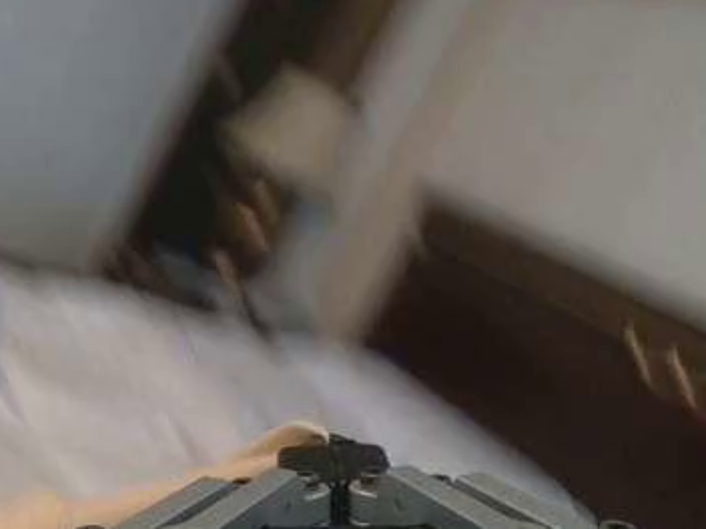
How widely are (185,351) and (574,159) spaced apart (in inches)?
48.80

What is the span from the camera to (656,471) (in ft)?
5.781

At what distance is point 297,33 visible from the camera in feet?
11.600

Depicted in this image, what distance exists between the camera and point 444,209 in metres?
2.346

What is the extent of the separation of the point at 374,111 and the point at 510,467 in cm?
139.0

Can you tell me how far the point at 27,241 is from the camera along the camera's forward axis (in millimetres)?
3477

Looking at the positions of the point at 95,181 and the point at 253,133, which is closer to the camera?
the point at 253,133

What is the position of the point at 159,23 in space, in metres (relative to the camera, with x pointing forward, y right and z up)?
(3.492, -0.870, 1.084)

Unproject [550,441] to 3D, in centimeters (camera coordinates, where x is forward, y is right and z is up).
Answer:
(193.8, 47.1, -42.8)

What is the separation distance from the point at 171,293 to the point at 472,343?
876mm

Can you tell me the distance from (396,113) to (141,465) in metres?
1.878

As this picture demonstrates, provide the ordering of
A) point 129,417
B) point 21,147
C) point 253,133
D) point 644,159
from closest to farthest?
point 129,417, point 644,159, point 253,133, point 21,147

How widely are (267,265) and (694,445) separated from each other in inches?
62.07

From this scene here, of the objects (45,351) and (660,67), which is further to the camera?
(660,67)

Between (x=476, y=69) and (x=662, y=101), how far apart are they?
0.625m

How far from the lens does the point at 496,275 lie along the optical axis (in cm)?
217.2

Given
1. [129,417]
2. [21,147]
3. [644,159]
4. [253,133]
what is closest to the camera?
[129,417]

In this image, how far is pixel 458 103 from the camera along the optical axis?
98.89 inches

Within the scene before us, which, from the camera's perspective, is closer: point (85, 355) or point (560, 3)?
point (85, 355)

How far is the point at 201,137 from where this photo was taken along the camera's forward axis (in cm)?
361.7

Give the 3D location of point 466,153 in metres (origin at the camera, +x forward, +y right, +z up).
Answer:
(2.432, 0.337, 0.336)

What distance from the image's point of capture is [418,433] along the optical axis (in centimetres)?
172.9

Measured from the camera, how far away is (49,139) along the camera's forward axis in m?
3.369
